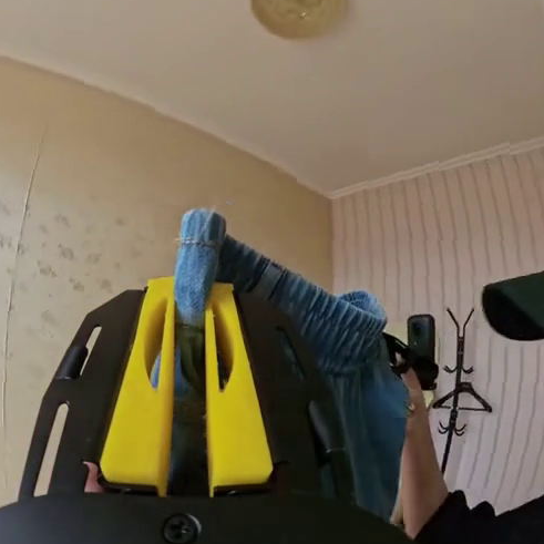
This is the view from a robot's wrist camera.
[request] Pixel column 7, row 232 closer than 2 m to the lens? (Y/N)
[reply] Y
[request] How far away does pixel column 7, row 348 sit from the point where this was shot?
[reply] 1.15 m
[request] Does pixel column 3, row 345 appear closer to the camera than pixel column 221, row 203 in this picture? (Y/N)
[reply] Y
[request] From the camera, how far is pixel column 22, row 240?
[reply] 1.28 m
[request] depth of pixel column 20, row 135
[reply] 1.30 m
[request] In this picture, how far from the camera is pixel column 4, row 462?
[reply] 1.00 m
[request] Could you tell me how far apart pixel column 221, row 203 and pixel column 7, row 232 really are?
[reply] 1.51 m
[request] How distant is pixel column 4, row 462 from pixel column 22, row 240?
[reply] 1.21 m
